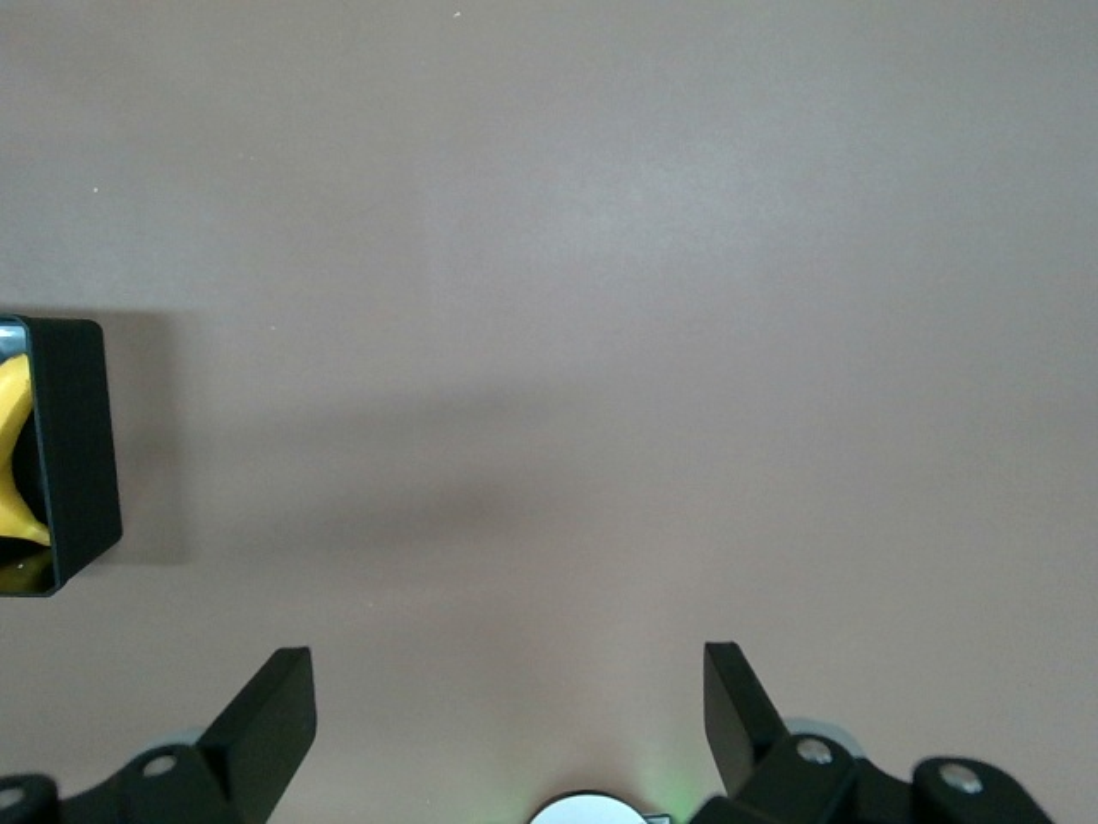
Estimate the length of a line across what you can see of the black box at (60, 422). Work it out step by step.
Physical size ≈ 23.0 cm
Opposite edges: (60, 320), (60, 586)
Size in the image = 586 − 320 = 266 px
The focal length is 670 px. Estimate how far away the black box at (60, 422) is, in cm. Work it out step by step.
Depth = focal length × physical size ÷ size in the image = 670 × 23.0 ÷ 266 = 57.9 cm
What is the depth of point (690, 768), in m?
0.713
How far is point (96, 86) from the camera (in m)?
0.581
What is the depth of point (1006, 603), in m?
0.668
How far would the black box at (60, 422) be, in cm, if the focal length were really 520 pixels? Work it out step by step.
Depth = focal length × physical size ÷ size in the image = 520 × 23.0 ÷ 266 = 45.0 cm
